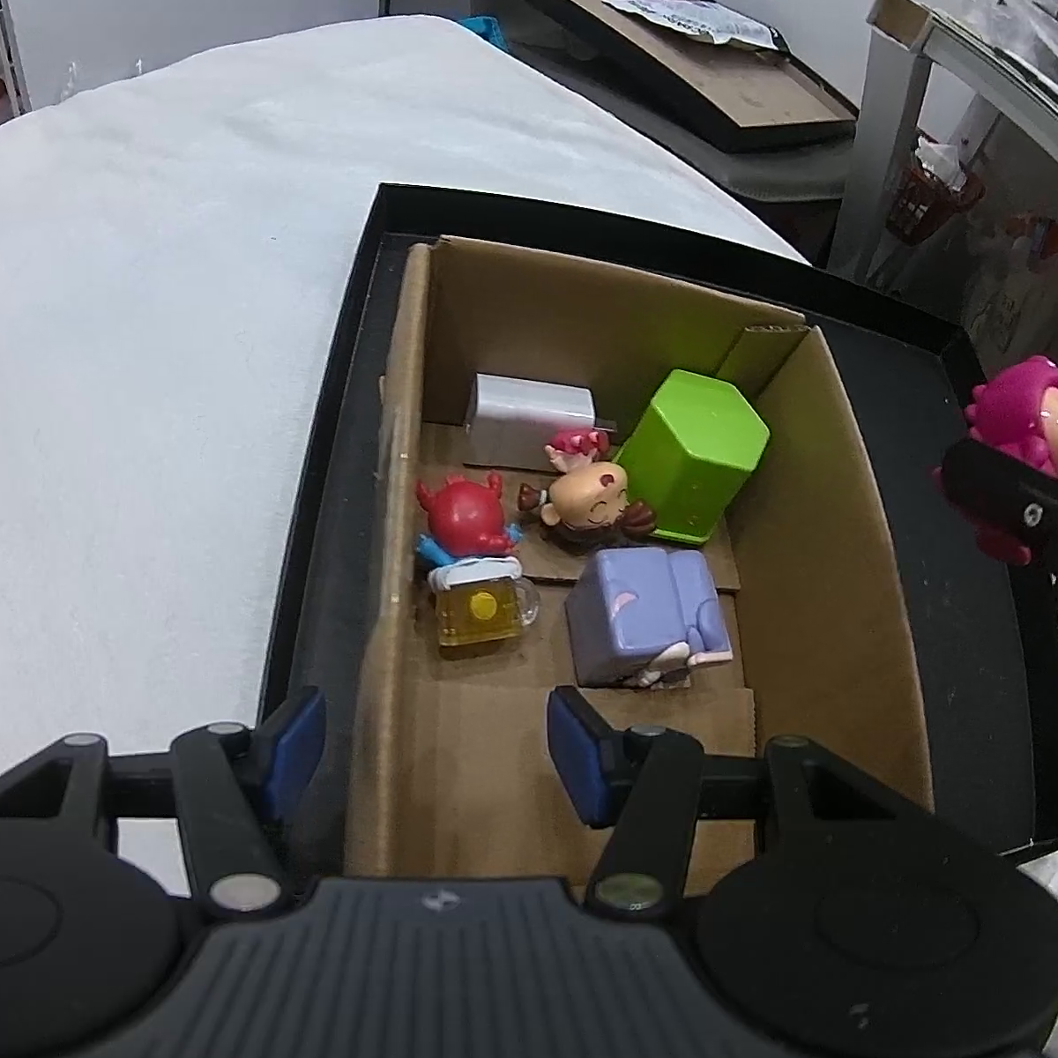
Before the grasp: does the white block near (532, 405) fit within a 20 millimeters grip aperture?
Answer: no
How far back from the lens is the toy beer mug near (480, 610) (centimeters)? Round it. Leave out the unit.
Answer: 22
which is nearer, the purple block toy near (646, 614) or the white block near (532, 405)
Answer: purple block toy
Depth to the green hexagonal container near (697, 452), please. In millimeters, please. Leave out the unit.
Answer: 218
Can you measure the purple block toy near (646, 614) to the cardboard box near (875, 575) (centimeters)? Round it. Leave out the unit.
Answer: 8
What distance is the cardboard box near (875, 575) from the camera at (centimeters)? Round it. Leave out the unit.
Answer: 17
